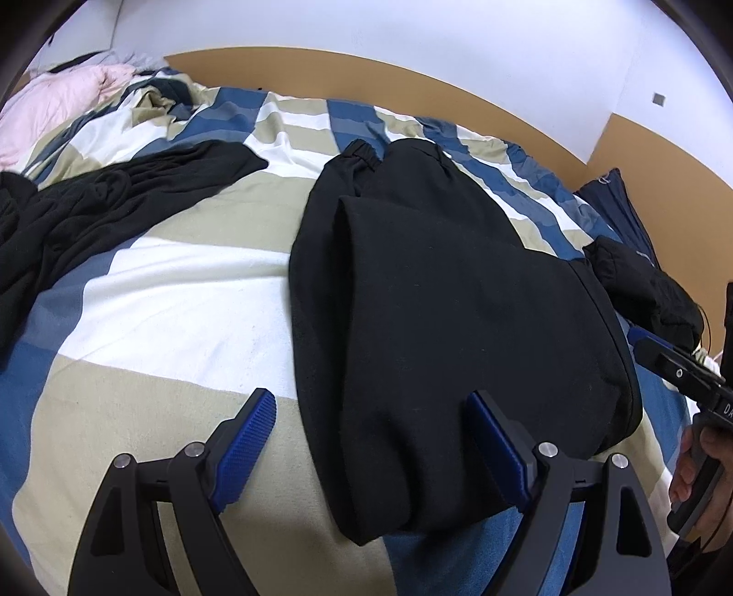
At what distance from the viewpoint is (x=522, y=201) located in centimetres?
51.1

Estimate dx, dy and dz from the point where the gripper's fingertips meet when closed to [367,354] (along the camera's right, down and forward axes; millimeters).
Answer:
(0, -19, -24)

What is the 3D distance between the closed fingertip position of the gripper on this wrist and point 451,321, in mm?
51

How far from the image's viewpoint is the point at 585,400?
0.437 ft

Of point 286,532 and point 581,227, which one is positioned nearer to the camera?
point 286,532

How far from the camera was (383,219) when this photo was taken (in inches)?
5.58

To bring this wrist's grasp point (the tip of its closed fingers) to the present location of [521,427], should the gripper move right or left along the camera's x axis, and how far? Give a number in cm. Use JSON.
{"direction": "right", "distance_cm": 5.3}

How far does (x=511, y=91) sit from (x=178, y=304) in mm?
1173

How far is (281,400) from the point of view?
0.409 feet

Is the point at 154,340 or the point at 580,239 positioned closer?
the point at 154,340

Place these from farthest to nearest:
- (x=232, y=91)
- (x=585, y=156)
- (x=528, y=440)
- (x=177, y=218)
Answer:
(x=585, y=156) > (x=232, y=91) > (x=177, y=218) > (x=528, y=440)

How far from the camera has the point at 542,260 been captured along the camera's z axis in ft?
0.635

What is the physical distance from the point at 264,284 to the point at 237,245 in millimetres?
47

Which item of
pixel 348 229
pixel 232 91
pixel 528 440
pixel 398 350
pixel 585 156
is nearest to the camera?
pixel 528 440

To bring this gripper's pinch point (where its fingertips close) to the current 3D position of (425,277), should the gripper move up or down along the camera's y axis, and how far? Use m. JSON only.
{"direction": "up", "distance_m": 0.052}

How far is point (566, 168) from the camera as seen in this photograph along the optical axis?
2.921 ft

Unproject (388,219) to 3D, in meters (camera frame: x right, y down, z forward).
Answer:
(0.011, -0.050, 0.143)

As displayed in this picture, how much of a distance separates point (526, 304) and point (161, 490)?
7.83 inches

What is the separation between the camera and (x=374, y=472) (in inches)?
3.48

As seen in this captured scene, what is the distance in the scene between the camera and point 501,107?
749 mm

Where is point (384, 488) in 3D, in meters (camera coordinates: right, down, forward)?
(0.006, 0.062, 0.086)

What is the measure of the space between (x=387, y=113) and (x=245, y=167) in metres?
0.681

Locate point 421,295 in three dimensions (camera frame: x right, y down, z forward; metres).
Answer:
(0.025, -0.009, 0.130)

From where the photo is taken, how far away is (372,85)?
71.0 cm

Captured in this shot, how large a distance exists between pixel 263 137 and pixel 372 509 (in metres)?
0.480

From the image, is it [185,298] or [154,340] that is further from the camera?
[185,298]

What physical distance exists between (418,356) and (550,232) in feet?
1.579
